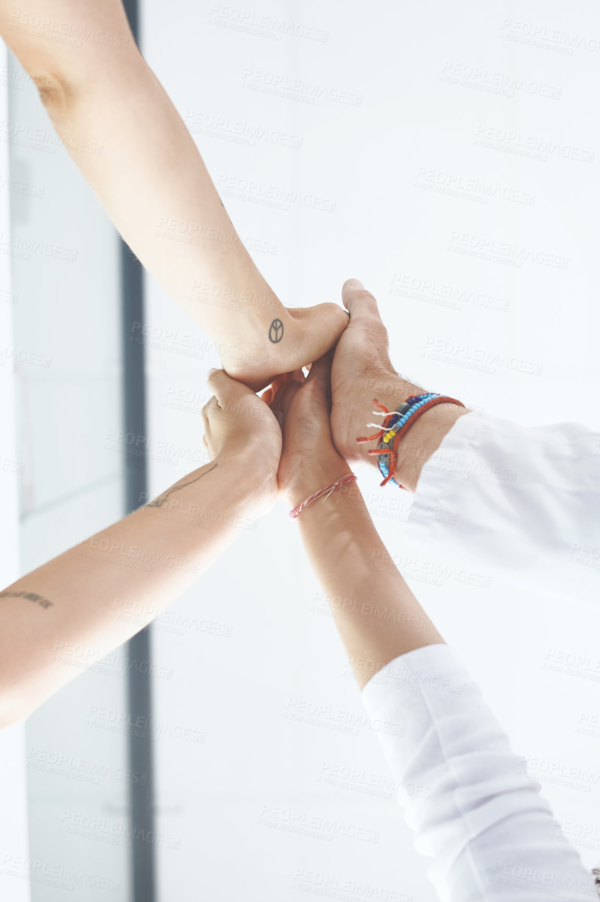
From the viewpoint of this photo, the pink braided bracelet near (322, 492) is 50.9 cm away.
The camera sees the colorful bracelet near (399, 429) at a depth of 46.8 cm.
Looking through the camera, the surface at (97, 240) is about 72.7 cm away.
A string stretched from the colorful bracelet near (399, 429) to the pink braided bracelet near (322, 492) would measure 7.8 cm.
In camera coordinates, the surface at (417, 202) has a depth of 72.4 cm.
The image puts the surface at (217, 498) at a depth of 45.1 cm.
The distance from the camera to the surface at (335, 60) is 72.7 cm.
